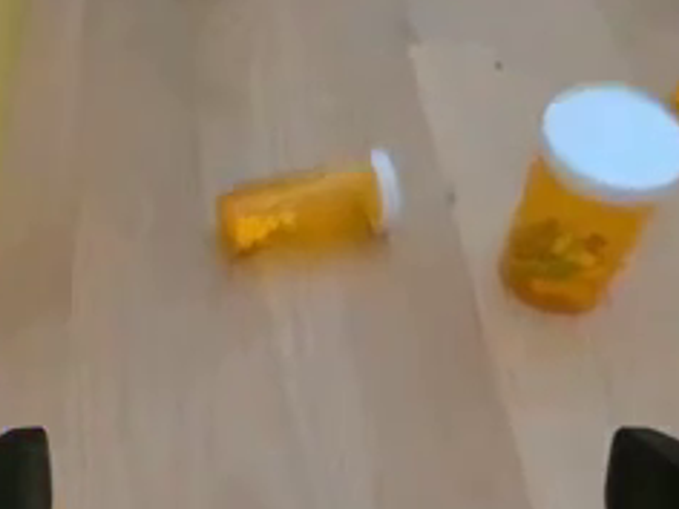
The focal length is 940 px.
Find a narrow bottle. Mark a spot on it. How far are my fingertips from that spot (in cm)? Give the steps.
Where the fingertips would meet: pixel (328, 463), depth ≈ 10.9 cm
Narrow bottle: pixel (326, 208), depth ≈ 32.9 cm
Ahead = object depth − fingertip depth = 32.9 − 10.9 = 22.0 cm
Right of the fingertips ≈ 2.1 cm
Down from the fingertips ≈ -5.2 cm
Straight-line distance = √(ahead² + right² + down²) = √(22.0² + 2.1² + (-5.2)²) = 22.7 cm
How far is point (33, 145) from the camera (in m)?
0.36
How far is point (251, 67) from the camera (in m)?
0.40
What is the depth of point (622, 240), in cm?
29.2
